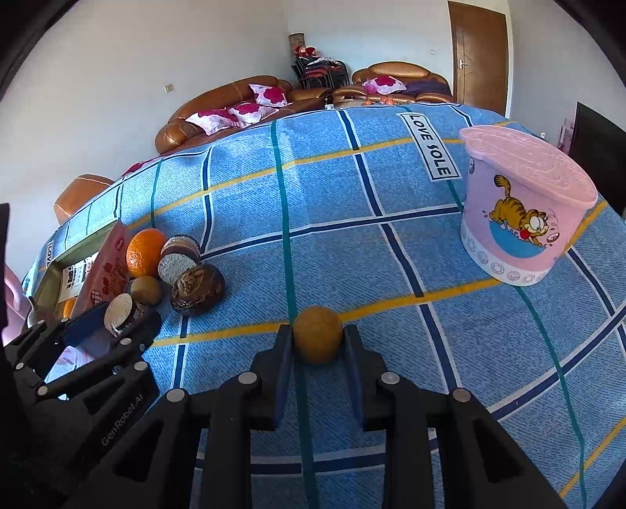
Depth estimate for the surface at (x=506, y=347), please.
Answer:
10.1 cm
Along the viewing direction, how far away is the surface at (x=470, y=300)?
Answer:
12.8 cm
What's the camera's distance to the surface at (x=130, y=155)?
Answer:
161.8 cm
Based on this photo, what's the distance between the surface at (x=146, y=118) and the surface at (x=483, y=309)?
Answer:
277.0 cm
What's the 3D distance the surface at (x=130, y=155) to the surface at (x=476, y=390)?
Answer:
268.6 cm
